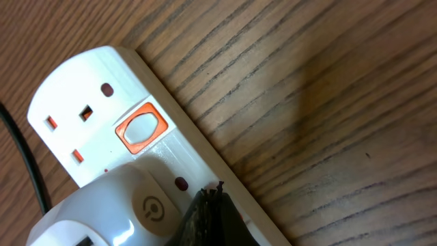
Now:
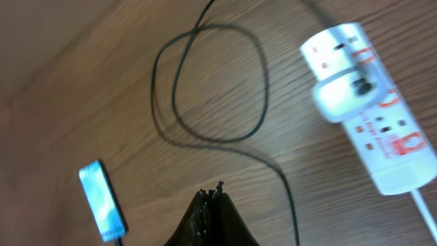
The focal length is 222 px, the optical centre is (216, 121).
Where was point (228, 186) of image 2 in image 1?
out of view
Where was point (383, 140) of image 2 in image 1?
out of view
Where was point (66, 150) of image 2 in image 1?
out of view
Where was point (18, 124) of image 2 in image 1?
out of view
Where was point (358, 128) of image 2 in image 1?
out of view
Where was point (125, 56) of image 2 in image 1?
out of view
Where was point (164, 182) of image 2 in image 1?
out of view
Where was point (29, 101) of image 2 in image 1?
out of view
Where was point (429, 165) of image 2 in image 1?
out of view
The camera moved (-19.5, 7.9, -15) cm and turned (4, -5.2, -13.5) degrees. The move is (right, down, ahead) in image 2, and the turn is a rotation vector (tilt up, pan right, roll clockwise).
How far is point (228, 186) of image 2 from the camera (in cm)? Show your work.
In image 1: out of view, so can't triangulate
Depth by eye ≈ 35.3 cm
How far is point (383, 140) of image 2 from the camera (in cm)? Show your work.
In image 1: out of view, so can't triangulate
Depth by eye ≈ 24.8 cm
